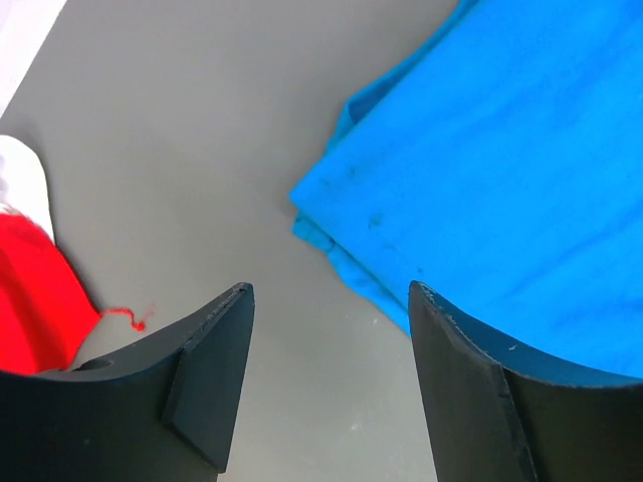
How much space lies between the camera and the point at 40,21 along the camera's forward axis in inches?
9.27

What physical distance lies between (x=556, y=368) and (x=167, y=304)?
0.721ft

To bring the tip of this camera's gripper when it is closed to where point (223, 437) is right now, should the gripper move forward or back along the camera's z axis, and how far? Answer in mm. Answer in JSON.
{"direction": "back", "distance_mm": 39}

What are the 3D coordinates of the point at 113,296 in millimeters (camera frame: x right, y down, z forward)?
(-135, 35, 246)

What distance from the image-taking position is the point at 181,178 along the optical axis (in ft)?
0.756

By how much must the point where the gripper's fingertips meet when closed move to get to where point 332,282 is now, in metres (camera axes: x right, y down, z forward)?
(0.002, 0.004, 0.069)

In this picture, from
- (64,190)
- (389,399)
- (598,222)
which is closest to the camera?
(598,222)

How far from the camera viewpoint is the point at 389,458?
0.719 feet

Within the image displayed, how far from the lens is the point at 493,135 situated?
182 mm

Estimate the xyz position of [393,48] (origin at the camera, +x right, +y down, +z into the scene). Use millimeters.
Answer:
(34, -99, 201)

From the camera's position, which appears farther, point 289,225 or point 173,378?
point 289,225

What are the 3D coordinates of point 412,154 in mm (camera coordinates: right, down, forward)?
(41, -42, 188)

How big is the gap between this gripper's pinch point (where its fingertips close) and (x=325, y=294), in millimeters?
71

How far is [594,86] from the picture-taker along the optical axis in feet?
0.576

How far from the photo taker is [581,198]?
17.8 centimetres

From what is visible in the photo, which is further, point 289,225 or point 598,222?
point 289,225

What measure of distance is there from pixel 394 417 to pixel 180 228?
164 millimetres

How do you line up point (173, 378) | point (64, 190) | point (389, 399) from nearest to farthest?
point (173, 378) → point (389, 399) → point (64, 190)

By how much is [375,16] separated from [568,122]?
0.108 metres

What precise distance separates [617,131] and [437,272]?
102 millimetres

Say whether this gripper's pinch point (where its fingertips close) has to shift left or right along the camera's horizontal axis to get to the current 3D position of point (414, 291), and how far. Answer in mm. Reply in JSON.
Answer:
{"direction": "right", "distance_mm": 30}

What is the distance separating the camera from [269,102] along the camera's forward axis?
0.709 feet

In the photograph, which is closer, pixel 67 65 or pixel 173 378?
pixel 173 378

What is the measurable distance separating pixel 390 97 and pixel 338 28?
0.058m

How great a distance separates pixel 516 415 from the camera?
0.061 meters

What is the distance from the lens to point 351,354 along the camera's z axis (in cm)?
21.9

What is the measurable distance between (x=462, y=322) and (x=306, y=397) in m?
0.151
